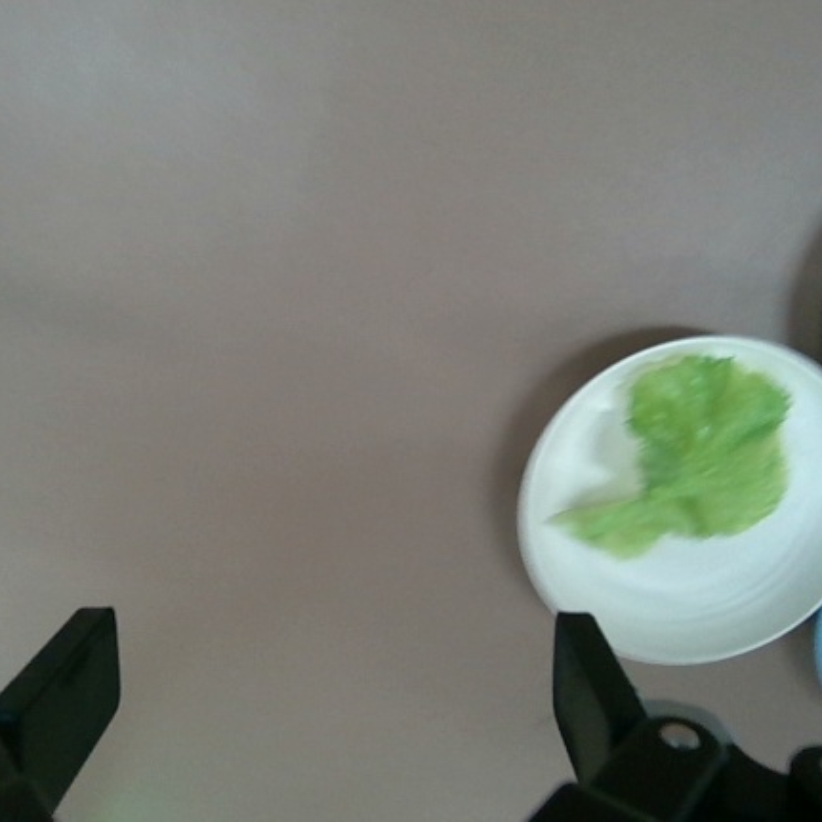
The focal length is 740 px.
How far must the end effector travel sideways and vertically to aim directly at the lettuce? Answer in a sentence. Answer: I'd say 21.7 cm to the right and 0.4 cm up.
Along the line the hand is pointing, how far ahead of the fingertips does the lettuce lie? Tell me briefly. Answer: About 31.1 cm, forward only.
